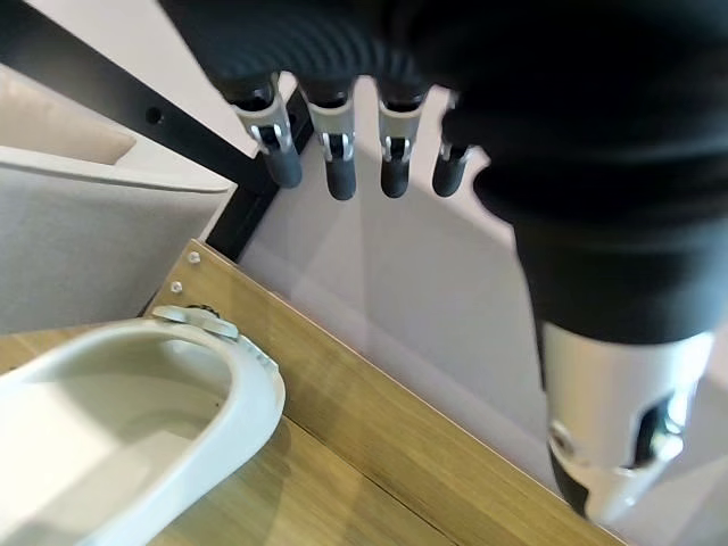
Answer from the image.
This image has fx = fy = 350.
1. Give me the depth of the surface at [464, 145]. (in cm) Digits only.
6.5
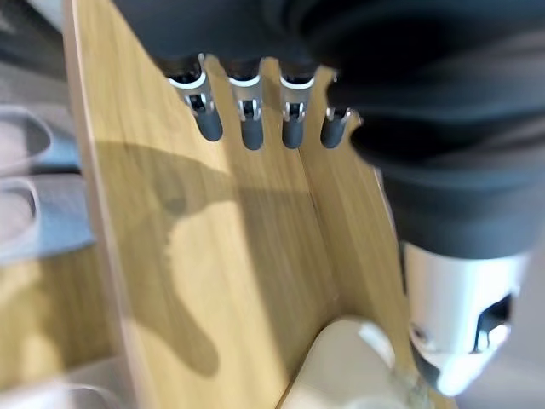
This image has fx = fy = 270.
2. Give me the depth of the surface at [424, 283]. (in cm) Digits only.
7.6
